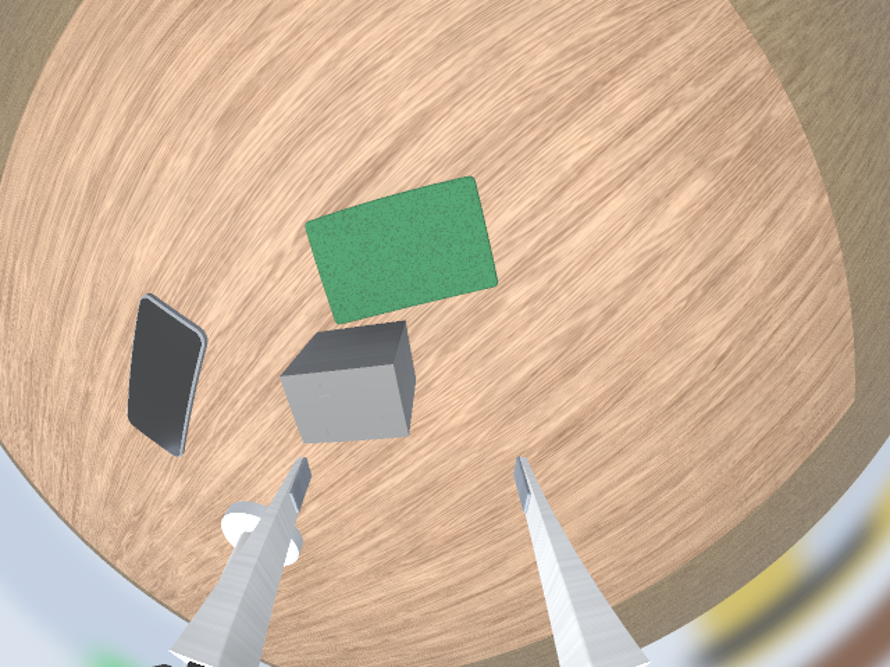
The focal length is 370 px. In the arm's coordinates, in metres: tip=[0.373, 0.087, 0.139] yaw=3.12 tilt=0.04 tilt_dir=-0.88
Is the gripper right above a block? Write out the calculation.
Block: at (352, 384)
Going straight down, the gripper lands at: (421, 362)
Gap right in the image ≈ -0.031 m
Gap up in the image ≈ 0.019 m, ignoring height (the point only appears below the landing spot because of the viewpoint)
Image right, in the arm's axes = (cos(yaw), sin(yaw)) = (cos(3.12), sin(3.12)) = (-1.000, 0.022)
Image up, in the arm's axes = (-sin(yaw), cos(yaw)) = (-0.022, -1.000)
Move = gap right × image right + gap up × image up = -0.031 × (-1.000, 0.022) + 0.019 × (-0.022, -1.000) = (0.031, -0.020) m
New position = tip + move = (0.373, 0.087) + (0.031, -0.020) = (0.404, 0.067) m
Length of the move = √(0.031² + (-0.020)²) = 0.037 m
Lined up (within 0.02 m)? 0.037 ≥ 0.02, so no
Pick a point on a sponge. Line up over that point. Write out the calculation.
Sponge: at (403, 250)
Going straight down, the gripper lands at: (421, 362)
Gap right in the image ≈ -0.007 m
Gap up in the image ≈ 0.080 m
Image right, in the arm's axes = (cos(yaw), sin(yaw)) = (cos(3.12), sin(3.12)) = (-1.000, 0.022)
Image up, in the arm's axes = (-sin(yaw), cos(yaw)) = (-0.022, -1.000)
Move = gap right × image right + gap up × image up = -0.007 × (-1.000, 0.022) + 0.080 × (-0.022, -1.000) = (0.005, -0.080) m
New position = tip + move = (0.373, 0.087) + (0.005, -0.080) = (0.378, 0.007) m
Length of the move = √(0.005² + (-0.080)²) = 0.080 m
Lined up to begin with (within 0.02 m)? 0.080 ≥ 0.02, so no
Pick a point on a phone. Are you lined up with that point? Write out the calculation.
Phone: at (164, 373)
Going straight down, the gripper lands at: (421, 362)
Gap right in the image ≈ -0.221 m
Gap up in the image ≈ -0.011 m
Image right, in the arm's axes = (cos(yaw), sin(yaw)) = (cos(3.12), sin(3.12)) = (-1.000, 0.022)
Image up, in the arm's axes = (-sin(yaw), cos(yaw)) = (-0.022, -1.000)
Move = gap right × image right + gap up × image up = -0.221 × (-1.000, 0.022) + (-0.011) × (-0.022, -1.000) = (0.221, 0.006) m
New position = tip + move = (0.373, 0.087) + (0.221, 0.006) = (0.594, 0.093) m
Length of the move = √(0.221² + 0.006²) = 0.221 m
Lined up (within 0.02 m)? 0.221 ≥ 0.02, so no
